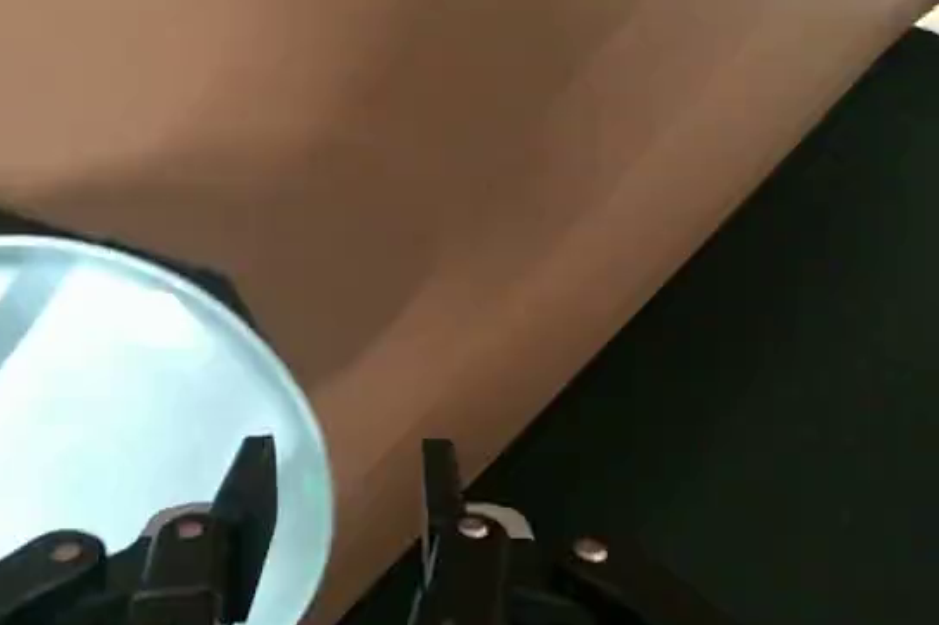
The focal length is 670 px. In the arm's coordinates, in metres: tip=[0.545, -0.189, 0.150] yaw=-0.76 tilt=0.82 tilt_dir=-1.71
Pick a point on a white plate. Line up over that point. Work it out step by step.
White plate: at (107, 387)
Spot straight below the gripper: (158, 154)
Gap right in the image: about -0.046 m
Gap up in the image: about -0.046 m
Image right, in the arm's axes = (cos(yaw), sin(yaw)) = (cos(-0.76), sin(-0.76)) = (0.725, -0.689)
Image up, in the arm's axes = (-sin(yaw), cos(yaw)) = (0.689, 0.725)
Move = gap right * image right + gap up * image up = -0.046 * (0.725, -0.689) + (-0.046) * (0.689, 0.725) = (-0.065, -0.002) m
New position = tip + move = (0.545, -0.189) + (-0.065, -0.002) = (0.480, -0.191) m
Length of the move = sqrt((-0.065)^2 + (-0.002)^2) = 0.065 m
Already lined up (within 0.02 m)? 0.065 >= 0.02, so no
